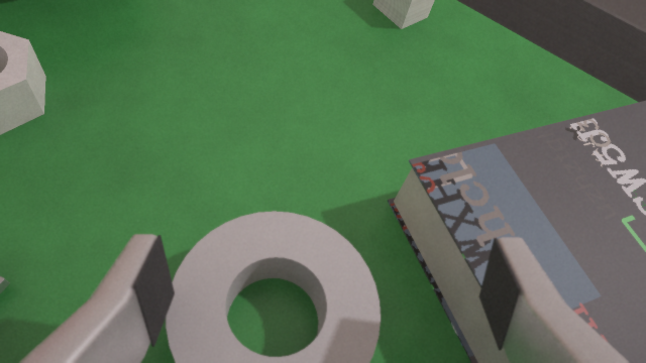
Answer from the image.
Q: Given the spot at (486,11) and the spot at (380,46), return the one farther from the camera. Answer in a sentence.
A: Of the spot at (486,11) and the spot at (380,46), the one sitting further away is the spot at (486,11).
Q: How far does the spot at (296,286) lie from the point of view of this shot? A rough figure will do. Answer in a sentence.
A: In this image, the depth of the spot at (296,286) is roughly 7 inches.
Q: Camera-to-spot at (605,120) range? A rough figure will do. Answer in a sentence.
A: The estimated depth of the spot at (605,120) from the camera is 8 inches.
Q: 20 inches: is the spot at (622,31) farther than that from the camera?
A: yes
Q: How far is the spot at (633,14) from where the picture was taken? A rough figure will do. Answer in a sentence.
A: The spot at (633,14) appears at a camera distance of 42 inches.
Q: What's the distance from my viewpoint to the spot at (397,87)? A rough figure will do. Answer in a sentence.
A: The distance from the camera to the spot at (397,87) is 9 inches.
